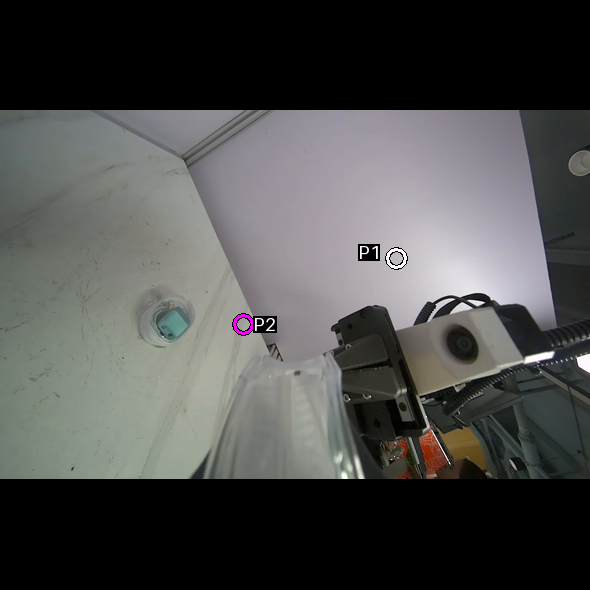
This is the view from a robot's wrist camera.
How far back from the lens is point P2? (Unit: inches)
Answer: The camera is 27.3 inches from point P2.
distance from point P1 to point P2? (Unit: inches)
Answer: 22.2 inches
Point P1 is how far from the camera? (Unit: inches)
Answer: 28.2 inches or so.
